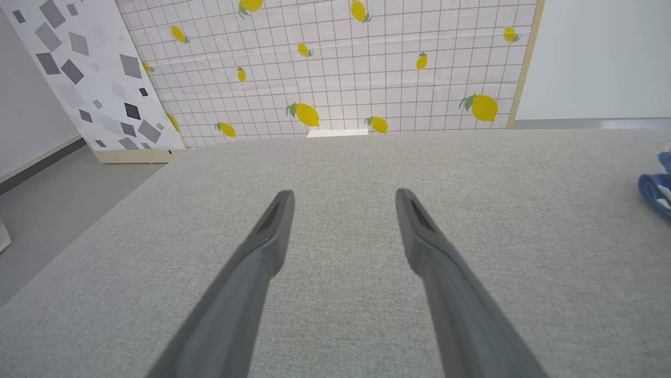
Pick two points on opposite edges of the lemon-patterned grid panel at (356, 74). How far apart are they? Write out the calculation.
True size ≈ 125.5 cm
Endpoints: (148, 74), (521, 74)
Size in pixels = 521 − 148 = 373 px
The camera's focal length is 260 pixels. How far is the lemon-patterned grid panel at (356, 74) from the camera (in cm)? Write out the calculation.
Distance from the camera = focal length × true size ÷ size in pixels = 260 × 125.5 ÷ 373 = 87.5 cm
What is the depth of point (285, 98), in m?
0.897
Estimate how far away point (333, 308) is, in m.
0.176
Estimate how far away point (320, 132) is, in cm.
93.8
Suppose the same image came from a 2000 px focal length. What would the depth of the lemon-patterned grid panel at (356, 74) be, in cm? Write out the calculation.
Distance from the camera = focal length × true size ÷ size in pixels = 2000 × 125.5 ÷ 373 = 672.9 cm
